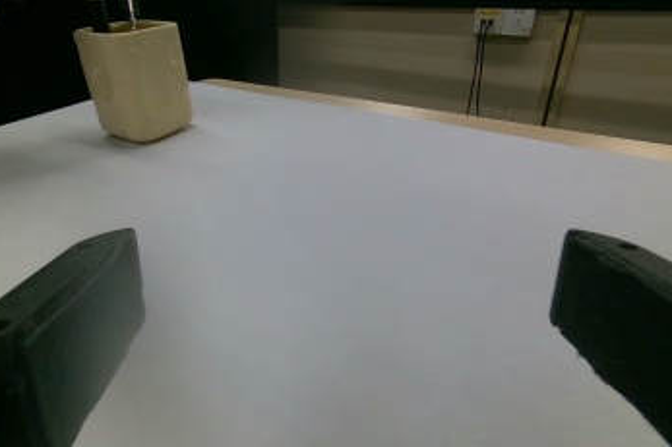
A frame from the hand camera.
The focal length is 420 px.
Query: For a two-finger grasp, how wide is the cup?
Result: To grasp the cup, the gripper must open about 9.8 cm.
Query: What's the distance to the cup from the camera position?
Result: Relative to the camera, the cup sits at a depth of 40.1 cm.
